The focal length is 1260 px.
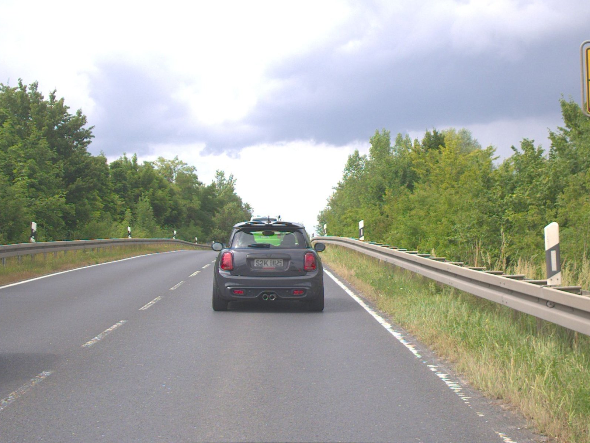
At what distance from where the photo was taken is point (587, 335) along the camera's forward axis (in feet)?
33.5

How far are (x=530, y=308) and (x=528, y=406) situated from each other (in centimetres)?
285

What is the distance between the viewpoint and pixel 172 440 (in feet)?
27.0

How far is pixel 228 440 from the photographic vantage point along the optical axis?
831cm

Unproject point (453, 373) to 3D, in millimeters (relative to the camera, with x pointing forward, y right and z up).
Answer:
(11927, 1491, -1416)

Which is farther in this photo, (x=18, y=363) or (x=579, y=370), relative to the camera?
(x=18, y=363)

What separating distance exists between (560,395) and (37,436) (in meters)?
3.85

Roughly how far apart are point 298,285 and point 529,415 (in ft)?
31.7

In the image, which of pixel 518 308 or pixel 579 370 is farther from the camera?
pixel 518 308

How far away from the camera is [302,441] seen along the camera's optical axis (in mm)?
8312

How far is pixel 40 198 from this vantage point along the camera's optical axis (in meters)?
55.6

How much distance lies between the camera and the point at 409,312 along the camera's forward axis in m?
18.5

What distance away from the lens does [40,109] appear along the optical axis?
202ft

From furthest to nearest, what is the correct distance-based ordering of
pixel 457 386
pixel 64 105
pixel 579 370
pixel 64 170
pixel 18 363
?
pixel 64 105
pixel 64 170
pixel 18 363
pixel 457 386
pixel 579 370

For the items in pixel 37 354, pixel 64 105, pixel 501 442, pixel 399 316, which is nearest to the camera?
pixel 501 442

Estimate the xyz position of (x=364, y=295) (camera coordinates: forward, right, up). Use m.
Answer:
(23.51, 1.30, -1.37)

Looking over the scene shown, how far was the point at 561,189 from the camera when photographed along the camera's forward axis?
2892 centimetres

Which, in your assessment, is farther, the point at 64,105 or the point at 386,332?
the point at 64,105

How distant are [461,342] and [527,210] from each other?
50.7 ft

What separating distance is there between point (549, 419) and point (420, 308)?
9623 mm

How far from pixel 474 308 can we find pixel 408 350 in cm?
250

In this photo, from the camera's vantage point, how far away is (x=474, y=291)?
52.5 feet

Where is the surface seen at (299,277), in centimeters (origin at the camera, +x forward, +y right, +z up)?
(1876, 7, -82)
